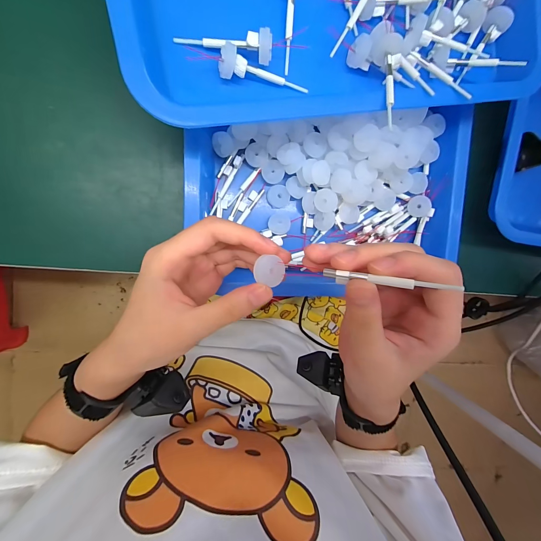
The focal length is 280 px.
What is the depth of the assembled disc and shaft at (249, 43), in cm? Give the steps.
Opposite edges: (173, 41), (272, 41)
Physical span: about 6.9 cm
Apparent span = 272 - 173 = 99 px
Distance = focal length * physical span / apparent span = 280 * 6.9 / 99 = 19.5 cm
